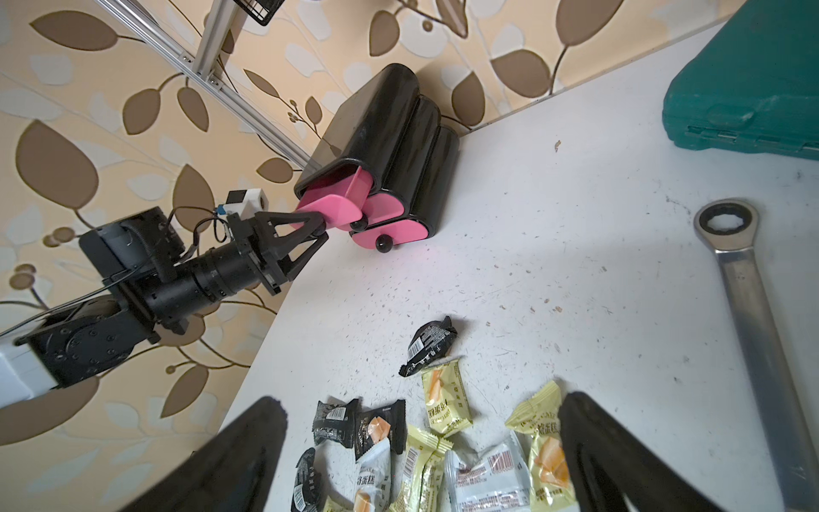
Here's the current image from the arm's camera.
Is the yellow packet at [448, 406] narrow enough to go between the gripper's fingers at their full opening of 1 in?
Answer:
Nope.
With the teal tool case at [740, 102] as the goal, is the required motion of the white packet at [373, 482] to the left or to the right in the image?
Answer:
Right.
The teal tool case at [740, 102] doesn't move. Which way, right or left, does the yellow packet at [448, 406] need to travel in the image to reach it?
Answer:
Right.
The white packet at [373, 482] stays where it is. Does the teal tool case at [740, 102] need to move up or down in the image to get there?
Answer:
Down.
